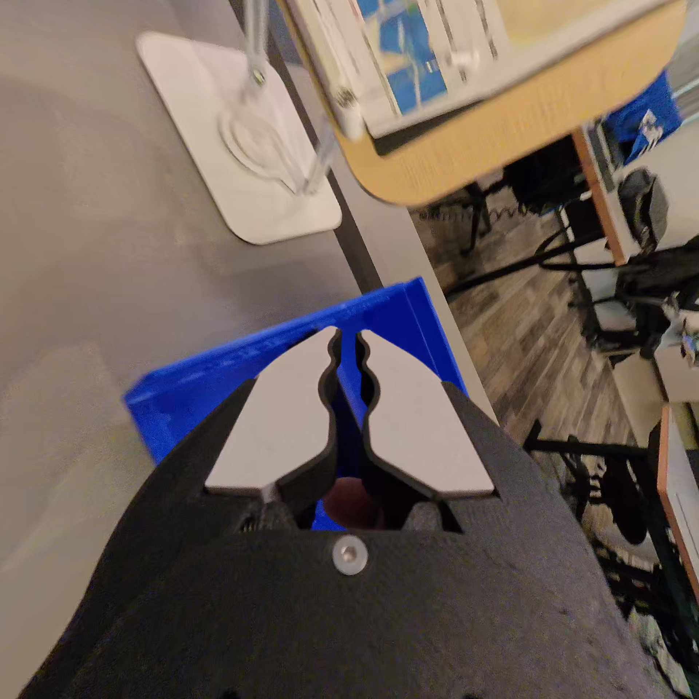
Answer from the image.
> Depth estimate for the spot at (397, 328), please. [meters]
0.379 m
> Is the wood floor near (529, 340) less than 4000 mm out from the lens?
yes
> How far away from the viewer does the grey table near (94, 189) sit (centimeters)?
25.0 cm
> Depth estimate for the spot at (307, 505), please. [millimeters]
75 mm
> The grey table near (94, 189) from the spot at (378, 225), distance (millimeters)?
345 mm
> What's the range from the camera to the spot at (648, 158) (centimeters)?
293.4 cm
